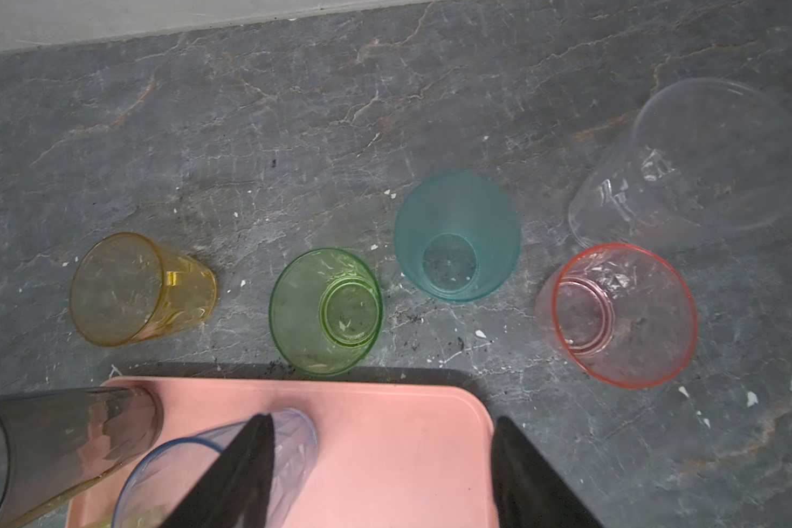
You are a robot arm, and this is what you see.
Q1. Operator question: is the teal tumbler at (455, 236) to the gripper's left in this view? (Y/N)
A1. N

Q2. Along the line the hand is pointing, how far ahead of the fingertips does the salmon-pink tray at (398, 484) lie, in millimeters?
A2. approx. 118 millimeters

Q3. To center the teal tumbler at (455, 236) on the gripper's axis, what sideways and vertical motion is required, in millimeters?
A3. right by 75 millimeters and down by 77 millimeters

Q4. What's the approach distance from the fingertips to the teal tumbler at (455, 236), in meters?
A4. approx. 0.241 meters

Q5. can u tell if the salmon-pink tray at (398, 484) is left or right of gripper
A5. right

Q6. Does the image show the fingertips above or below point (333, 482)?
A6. above

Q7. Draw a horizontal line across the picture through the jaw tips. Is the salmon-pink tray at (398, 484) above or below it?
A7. below

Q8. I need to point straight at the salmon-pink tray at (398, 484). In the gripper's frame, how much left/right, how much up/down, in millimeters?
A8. right by 18 millimeters and down by 230 millimeters

